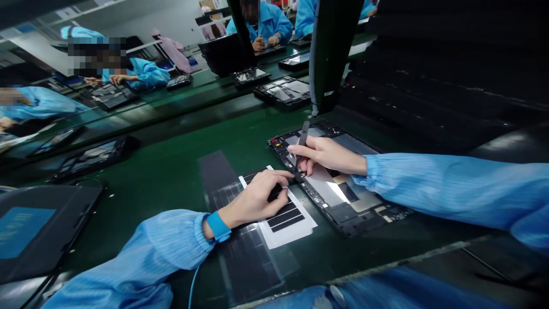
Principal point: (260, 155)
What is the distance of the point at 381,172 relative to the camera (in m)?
0.153

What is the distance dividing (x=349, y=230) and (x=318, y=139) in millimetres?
162

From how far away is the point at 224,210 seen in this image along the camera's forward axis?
208mm

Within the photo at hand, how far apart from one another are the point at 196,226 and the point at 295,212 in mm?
147

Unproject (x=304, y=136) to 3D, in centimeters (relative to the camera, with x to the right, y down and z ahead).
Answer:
(7.3, -4.2, 22.2)

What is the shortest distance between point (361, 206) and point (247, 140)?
291 mm

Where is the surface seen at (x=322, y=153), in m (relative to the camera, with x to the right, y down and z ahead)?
(0.086, -0.003, 0.186)

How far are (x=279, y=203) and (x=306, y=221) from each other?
5.5 centimetres

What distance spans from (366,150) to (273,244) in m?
0.245

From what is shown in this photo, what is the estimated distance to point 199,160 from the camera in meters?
0.341

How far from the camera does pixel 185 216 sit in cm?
20.8

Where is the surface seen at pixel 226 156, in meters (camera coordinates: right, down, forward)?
(-0.085, 0.006, 0.334)

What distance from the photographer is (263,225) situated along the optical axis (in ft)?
0.678

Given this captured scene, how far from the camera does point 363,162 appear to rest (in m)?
0.171

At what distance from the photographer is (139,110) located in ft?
2.869

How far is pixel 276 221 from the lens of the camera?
20.6cm

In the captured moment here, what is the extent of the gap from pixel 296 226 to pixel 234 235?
0.332 feet

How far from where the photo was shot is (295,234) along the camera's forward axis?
19.0 cm
